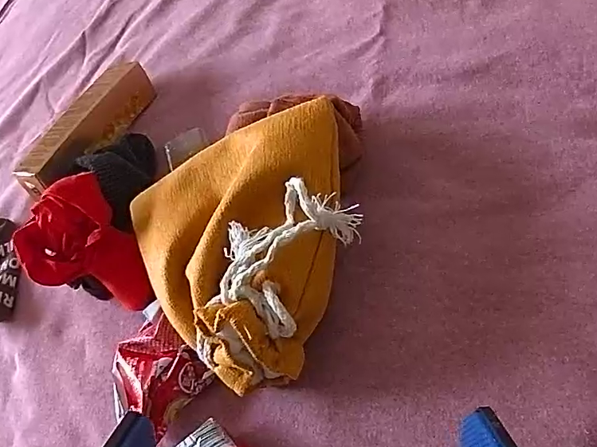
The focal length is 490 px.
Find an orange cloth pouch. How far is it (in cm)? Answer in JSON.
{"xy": [241, 233], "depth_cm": 21.0}
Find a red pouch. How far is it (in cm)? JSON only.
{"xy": [157, 370], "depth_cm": 24.6}
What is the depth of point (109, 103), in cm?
32.2
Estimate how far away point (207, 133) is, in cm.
31.9
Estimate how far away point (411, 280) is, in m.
0.237
